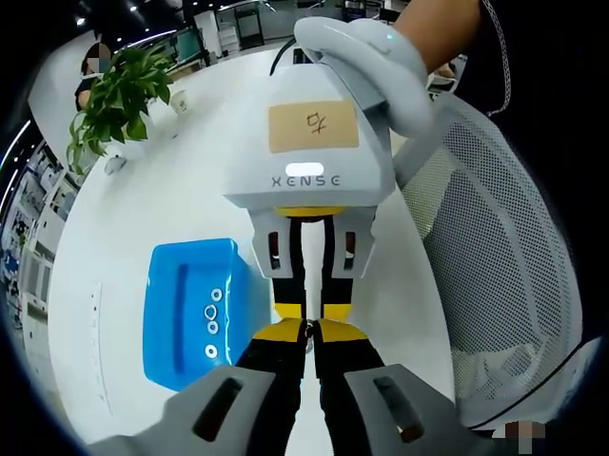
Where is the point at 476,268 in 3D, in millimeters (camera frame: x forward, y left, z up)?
(206, -238, -57)

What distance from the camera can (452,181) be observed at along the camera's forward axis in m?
0.243

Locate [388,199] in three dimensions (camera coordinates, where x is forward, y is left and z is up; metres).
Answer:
(0.270, -0.116, 0.041)

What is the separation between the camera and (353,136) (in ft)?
0.168

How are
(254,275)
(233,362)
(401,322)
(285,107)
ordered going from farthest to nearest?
(254,275)
(401,322)
(233,362)
(285,107)

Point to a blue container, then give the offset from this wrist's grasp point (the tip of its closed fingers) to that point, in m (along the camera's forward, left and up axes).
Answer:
(182, 286), offset (0.107, 0.172, -0.019)

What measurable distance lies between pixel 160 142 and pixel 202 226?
414 millimetres

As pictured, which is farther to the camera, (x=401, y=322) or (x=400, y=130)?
(x=401, y=322)

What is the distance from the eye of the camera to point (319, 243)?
0.806ft

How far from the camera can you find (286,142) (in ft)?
0.170

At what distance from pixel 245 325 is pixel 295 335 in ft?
0.443

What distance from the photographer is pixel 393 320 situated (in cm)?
19.1

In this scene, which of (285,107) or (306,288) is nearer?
(285,107)

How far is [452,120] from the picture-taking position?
19.0 centimetres

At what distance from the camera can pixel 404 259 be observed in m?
0.225

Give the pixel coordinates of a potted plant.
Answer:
(119, 100)

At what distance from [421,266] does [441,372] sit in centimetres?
14.1

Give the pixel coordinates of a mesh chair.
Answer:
(495,267)

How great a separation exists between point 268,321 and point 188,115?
2.158ft

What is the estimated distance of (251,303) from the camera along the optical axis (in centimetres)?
21.3
